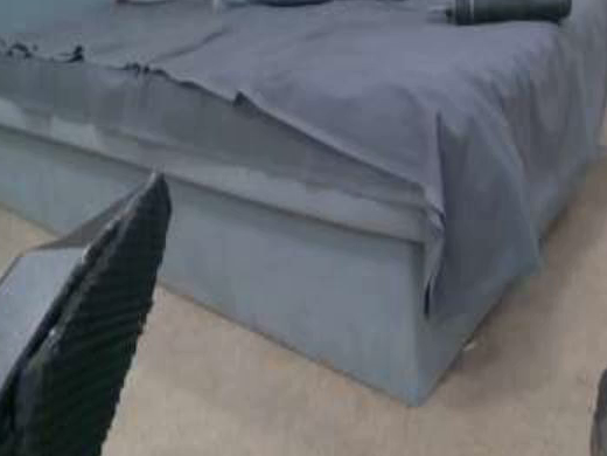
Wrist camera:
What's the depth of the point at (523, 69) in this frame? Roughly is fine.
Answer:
0.66m
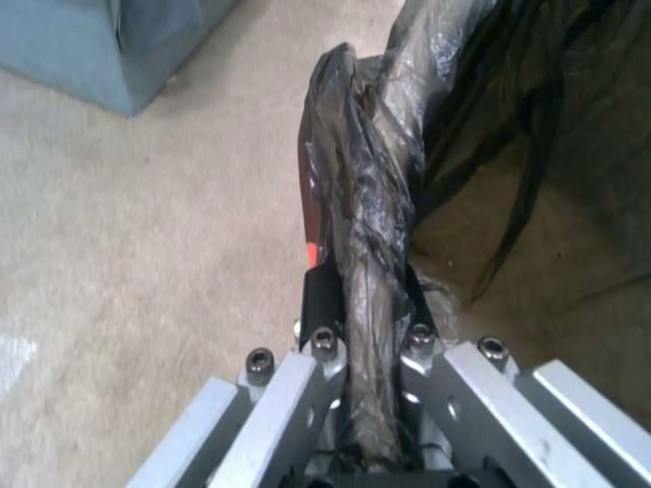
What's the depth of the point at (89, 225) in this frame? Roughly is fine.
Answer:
0.46m
